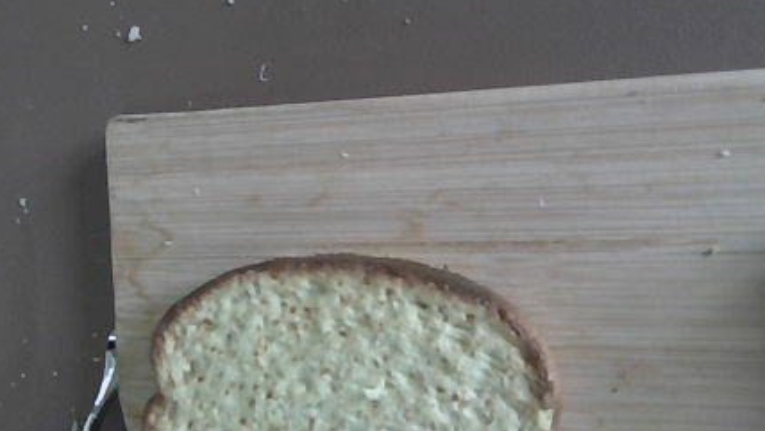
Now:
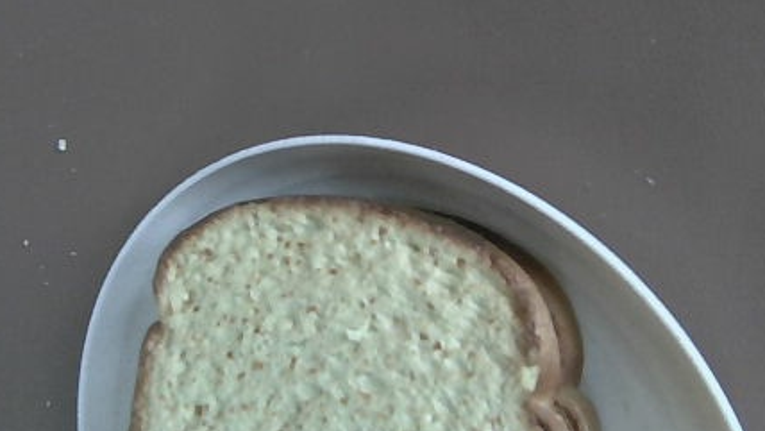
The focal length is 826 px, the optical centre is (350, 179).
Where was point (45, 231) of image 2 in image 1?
out of view
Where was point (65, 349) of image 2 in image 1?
out of view
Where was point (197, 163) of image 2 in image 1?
out of view
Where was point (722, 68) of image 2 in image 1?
out of view
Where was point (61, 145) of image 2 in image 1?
out of view
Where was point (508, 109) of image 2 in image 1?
out of view
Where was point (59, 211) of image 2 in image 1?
out of view
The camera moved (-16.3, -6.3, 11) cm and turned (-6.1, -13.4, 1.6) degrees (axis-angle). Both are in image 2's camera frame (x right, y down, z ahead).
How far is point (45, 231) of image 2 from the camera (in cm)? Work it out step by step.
Same point in image 1: out of view, so can't triangulate
Estimated depth ≈ 30.4 cm
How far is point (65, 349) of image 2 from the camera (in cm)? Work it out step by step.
Same point in image 1: out of view, so can't triangulate
Estimated depth ≈ 30.7 cm
